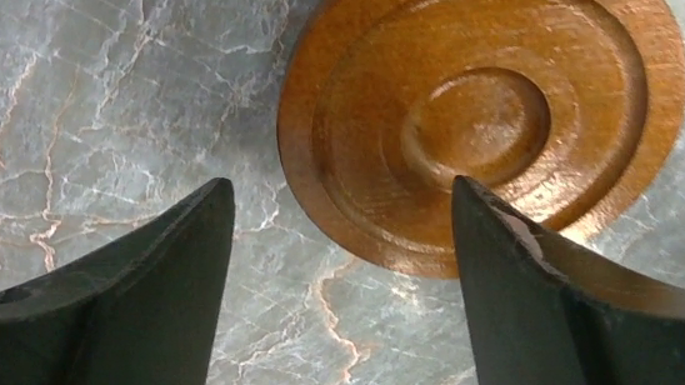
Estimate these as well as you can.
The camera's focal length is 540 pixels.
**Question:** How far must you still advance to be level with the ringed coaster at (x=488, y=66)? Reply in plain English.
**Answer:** Along the gripper's pointing direction, the ringed coaster at (x=488, y=66) lies ahead of the fingertips by 1.8cm.

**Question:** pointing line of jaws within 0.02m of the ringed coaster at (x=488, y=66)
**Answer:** No

